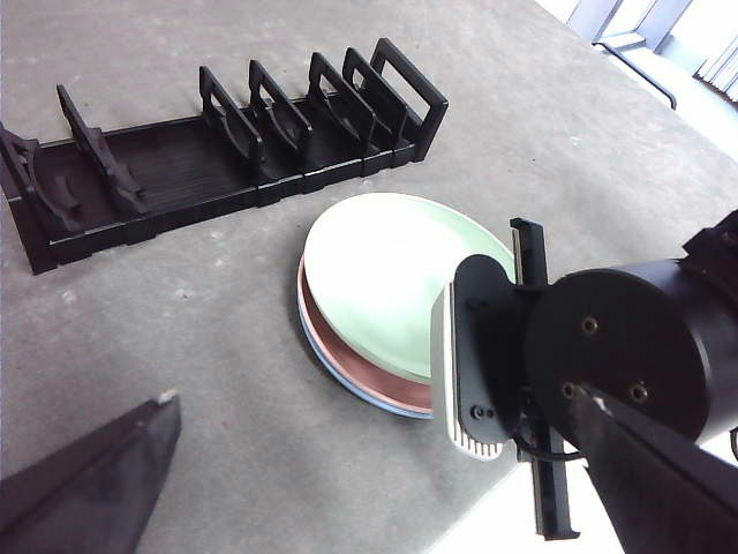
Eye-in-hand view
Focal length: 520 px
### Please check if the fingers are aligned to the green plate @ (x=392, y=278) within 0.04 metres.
no

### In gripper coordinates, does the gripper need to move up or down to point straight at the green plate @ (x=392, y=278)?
down

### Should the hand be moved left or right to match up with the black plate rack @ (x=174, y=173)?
left

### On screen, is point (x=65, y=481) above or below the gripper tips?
below

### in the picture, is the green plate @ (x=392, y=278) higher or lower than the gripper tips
higher

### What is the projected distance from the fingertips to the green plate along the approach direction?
about 0.316 metres

